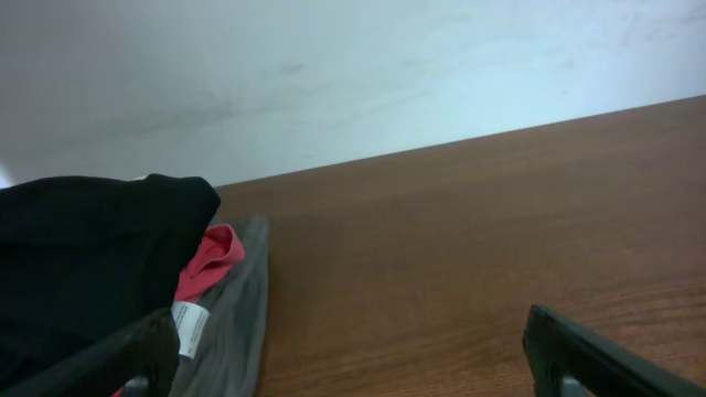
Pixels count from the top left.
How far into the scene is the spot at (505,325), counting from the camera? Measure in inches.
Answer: Close to 11.4 in.
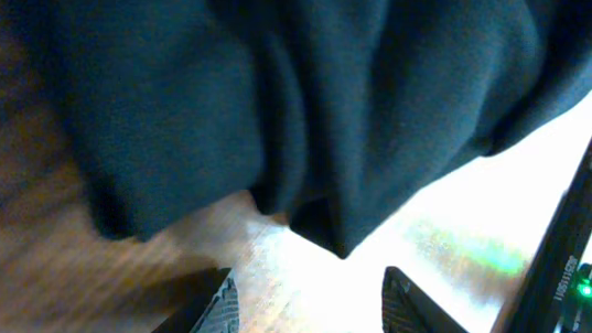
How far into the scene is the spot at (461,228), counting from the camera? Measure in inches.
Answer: Close to 7.4 in.
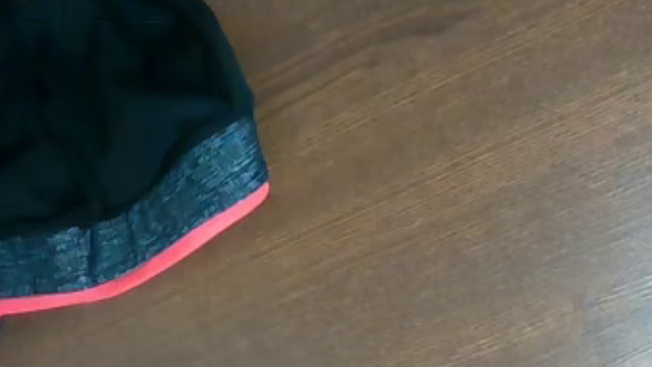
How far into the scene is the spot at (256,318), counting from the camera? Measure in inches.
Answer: Close to 15.6 in.
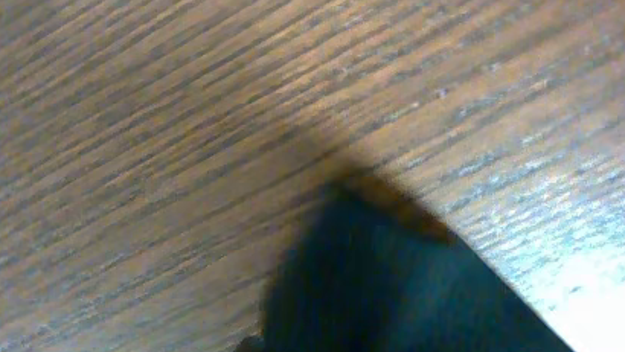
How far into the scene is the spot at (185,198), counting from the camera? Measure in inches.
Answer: Close to 3.8 in.
